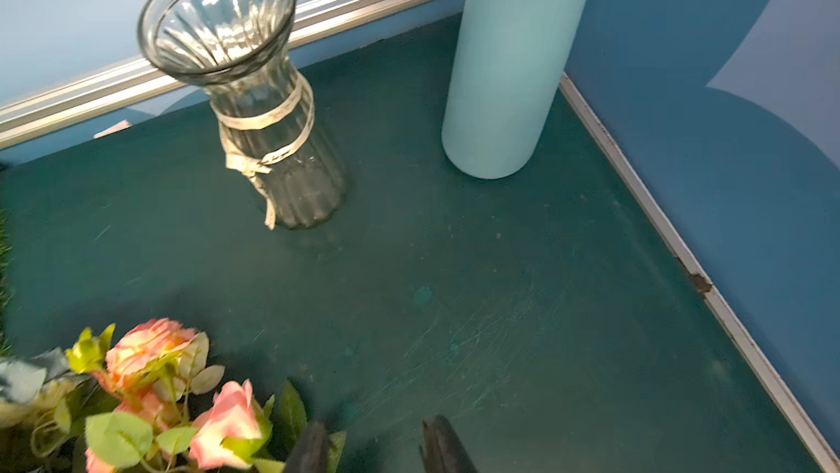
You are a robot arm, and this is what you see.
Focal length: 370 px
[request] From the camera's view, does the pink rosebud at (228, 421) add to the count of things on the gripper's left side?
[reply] yes
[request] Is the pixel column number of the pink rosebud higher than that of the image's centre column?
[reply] no
